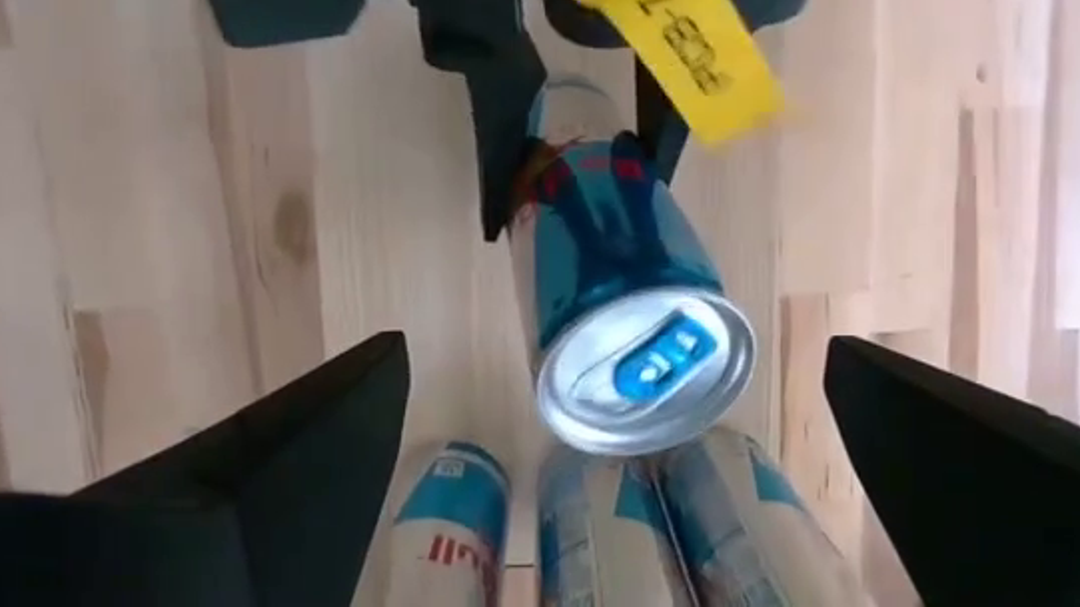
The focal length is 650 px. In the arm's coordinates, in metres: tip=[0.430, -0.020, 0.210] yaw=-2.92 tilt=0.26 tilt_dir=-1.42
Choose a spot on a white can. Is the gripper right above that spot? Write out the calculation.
White can: pixel (448, 536)
Where the gripper would land: (619, 320)
Offset right in the image ≈ -0.052 m
Offset up in the image ≈ -0.090 m
Image right, in the arm's axes = (cos(yaw), sin(yaw)) = (cos(-2.92), sin(-2.92)) = (-0.976, -0.220)
Image up, in the arm's axes = (-sin(yaw), cos(yaw)) = (0.220, -0.976)
Move = offset right · image right + offset up · image up = -0.052 · (-0.976, -0.220) + (-0.090) · (0.220, -0.976) = (0.031, 0.099) m
Target = tip + move = (0.430, -0.020) + (0.031, 0.099) = (0.461, 0.079) m
Length of the move = √(0.031² + 0.099²) = 0.104 m
Lined up (within 0.02 m)? 0.104 ≥ 0.02, so no
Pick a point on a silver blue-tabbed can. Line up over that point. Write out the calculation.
Silver blue-tabbed can: pixel (763, 560)
Where the gripper would land: (619, 320)
Offset right in the image ≈ 0.051 m
Offset up in the image ≈ -0.089 m
Image right, in the arm's axes = (cos(yaw), sin(yaw)) = (cos(-2.92), sin(-2.92)) = (-0.976, -0.220)
Image up, in the arm's axes = (-sin(yaw), cos(yaw)) = (0.220, -0.976)
Move = offset right · image right + offset up · image up = 0.051 · (-0.976, -0.220) + (-0.089) · (0.220, -0.976) = (-0.069, 0.076) m
Target = tip + move = (0.430, -0.020) + (-0.069, 0.076) = (0.361, 0.056) m
Length of the move = √((-0.069)² + 0.076²) = 0.103 m
Already lined up (within 0.02 m)? 0.103 ≥ 0.02, so no
